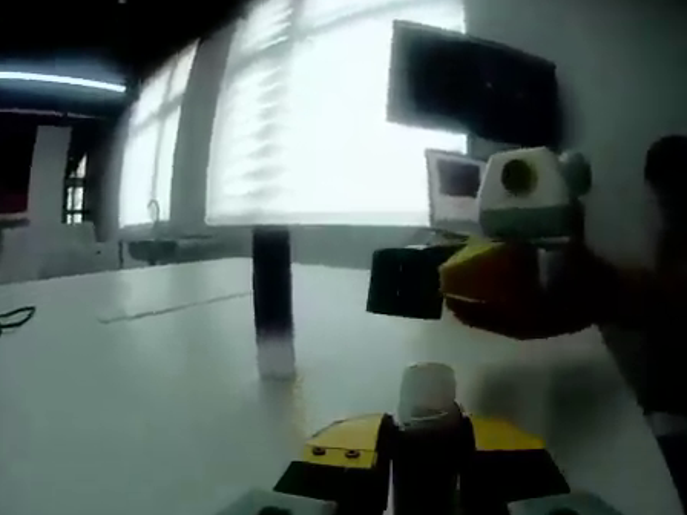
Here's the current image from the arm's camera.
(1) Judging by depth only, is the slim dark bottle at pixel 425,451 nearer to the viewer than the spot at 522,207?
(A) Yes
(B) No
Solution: (A) Yes
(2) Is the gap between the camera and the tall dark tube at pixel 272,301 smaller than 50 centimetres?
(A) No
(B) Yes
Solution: (B) Yes
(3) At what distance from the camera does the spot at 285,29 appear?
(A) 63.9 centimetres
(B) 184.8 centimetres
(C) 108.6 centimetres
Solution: (B) 184.8 centimetres
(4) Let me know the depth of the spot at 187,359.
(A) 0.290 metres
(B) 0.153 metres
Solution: (A) 0.290 metres
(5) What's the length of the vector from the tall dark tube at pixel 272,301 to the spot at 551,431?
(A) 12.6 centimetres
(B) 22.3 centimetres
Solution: (B) 22.3 centimetres
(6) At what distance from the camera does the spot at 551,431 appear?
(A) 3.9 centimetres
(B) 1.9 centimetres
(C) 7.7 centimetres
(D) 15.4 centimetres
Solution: (D) 15.4 centimetres
